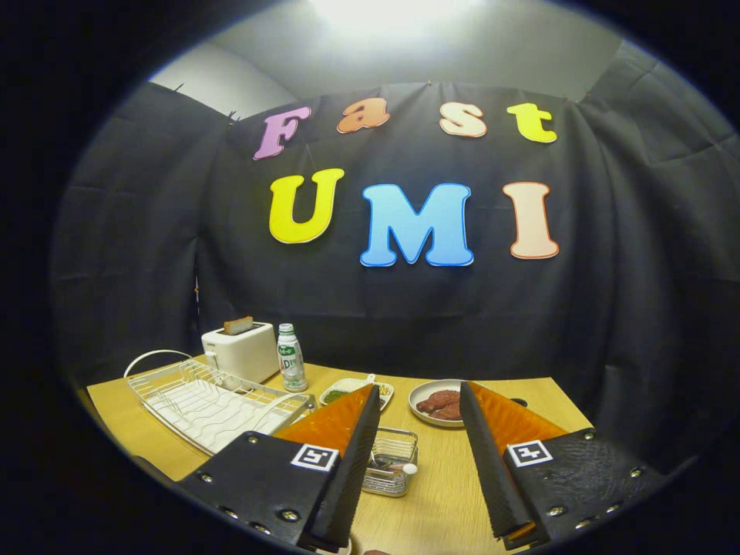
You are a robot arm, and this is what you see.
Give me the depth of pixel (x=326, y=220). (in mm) about 833 mm
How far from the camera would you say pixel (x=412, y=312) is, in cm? about 75.0 cm
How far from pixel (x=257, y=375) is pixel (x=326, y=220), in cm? about 59.0 cm
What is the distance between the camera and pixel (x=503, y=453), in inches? about 2.2 in
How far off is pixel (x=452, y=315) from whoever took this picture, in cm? about 72.1 cm
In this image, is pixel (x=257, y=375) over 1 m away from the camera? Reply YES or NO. NO
